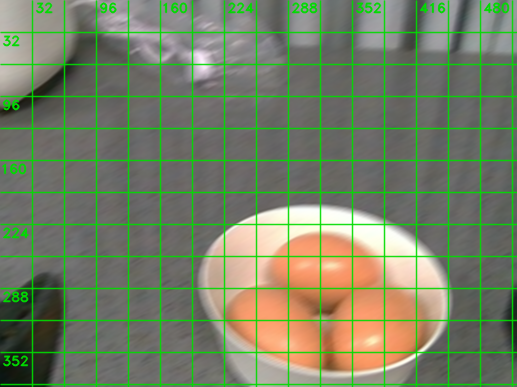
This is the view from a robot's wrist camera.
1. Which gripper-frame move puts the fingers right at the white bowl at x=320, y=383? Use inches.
1.2 inches right, 5.1 inches down and 3.5 inches forward.
